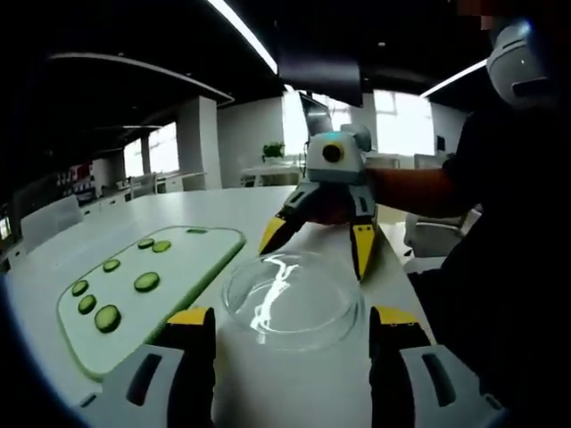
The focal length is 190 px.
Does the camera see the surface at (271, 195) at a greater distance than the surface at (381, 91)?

No

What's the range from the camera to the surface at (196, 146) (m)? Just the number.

3.56

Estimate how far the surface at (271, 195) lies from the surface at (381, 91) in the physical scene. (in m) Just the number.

5.01

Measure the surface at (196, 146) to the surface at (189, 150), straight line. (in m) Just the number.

0.23

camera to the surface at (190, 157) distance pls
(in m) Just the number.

3.66

